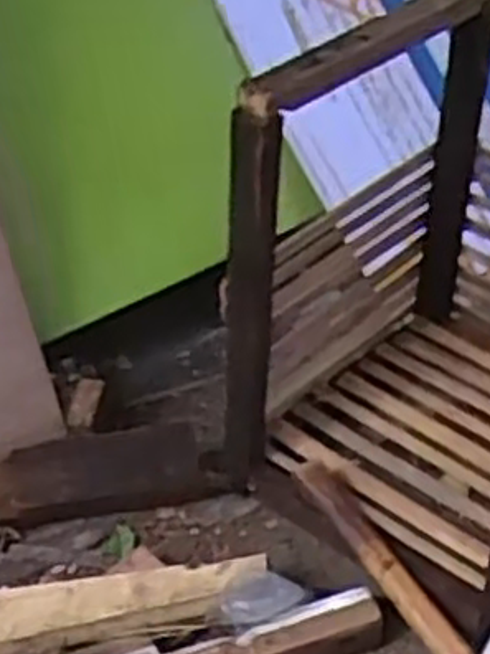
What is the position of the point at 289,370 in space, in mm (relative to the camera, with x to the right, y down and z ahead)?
(40, 40, 1011)

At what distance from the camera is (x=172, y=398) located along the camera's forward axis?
1083mm

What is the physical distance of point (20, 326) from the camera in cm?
97.0

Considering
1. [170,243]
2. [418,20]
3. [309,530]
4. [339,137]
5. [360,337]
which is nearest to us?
[418,20]

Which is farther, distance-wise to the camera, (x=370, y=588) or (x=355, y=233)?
(x=355, y=233)

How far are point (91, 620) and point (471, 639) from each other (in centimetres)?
29.0

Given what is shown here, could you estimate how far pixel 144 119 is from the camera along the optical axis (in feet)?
4.59

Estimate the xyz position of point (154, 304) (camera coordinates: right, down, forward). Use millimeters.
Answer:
(-88, -20, 1107)

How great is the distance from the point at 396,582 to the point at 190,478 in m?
0.20

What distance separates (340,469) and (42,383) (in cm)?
27.6

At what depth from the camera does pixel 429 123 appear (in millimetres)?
1234

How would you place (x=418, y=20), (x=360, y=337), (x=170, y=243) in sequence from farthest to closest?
(x=170, y=243), (x=360, y=337), (x=418, y=20)

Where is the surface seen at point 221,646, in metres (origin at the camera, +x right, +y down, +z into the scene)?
(-0.017, 0.233, 0.797)

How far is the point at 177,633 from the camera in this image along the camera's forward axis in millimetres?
818

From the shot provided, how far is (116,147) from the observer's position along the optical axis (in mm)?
1424

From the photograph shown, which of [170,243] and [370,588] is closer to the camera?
[370,588]

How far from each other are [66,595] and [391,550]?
0.26 meters

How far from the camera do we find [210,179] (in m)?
1.50

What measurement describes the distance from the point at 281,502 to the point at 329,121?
41.4 cm

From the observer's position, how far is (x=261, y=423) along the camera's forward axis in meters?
0.96

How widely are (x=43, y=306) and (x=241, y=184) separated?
0.86m

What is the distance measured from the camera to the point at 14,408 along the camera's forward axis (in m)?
0.98

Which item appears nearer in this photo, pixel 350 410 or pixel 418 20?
pixel 418 20
